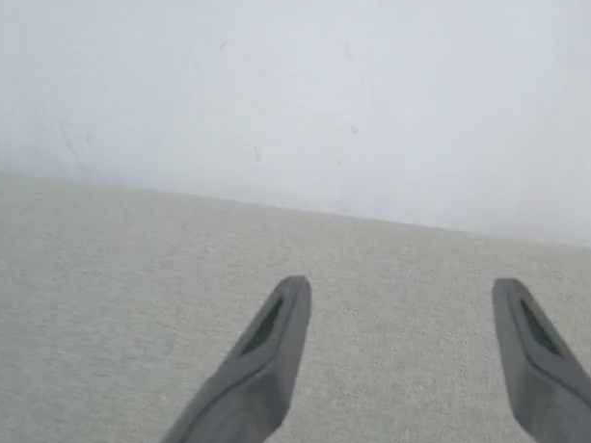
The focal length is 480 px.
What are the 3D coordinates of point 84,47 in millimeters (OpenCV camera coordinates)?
(-245, -207, 627)

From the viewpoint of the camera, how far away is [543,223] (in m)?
0.564

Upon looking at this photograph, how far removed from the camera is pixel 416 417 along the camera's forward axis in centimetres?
27.1

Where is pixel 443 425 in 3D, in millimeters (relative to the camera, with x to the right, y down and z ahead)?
(85, 119, 265)

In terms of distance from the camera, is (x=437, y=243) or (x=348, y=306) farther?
(x=437, y=243)

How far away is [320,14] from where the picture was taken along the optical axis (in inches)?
20.09

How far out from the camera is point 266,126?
24.09 inches

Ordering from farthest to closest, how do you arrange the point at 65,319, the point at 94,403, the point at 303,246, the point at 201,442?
the point at 303,246 > the point at 65,319 > the point at 94,403 > the point at 201,442

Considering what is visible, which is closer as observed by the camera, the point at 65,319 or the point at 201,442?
the point at 201,442

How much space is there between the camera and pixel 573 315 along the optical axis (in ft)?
1.116

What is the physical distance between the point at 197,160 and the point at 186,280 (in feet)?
1.043

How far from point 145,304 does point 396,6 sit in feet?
1.201

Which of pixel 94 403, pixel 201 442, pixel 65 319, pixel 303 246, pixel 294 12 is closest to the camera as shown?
pixel 201 442

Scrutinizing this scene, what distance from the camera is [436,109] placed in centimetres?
52.6

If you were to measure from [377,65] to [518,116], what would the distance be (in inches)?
6.61

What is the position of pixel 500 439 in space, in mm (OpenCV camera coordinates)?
(116, 127, 254)

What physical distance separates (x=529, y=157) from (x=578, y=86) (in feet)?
0.317

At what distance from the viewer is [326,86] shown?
555 mm

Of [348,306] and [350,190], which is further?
[350,190]

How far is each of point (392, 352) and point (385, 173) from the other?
32.4 centimetres

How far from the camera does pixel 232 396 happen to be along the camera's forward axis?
0.081 metres

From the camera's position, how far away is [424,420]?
0.269 m

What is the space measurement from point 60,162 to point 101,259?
39.9cm
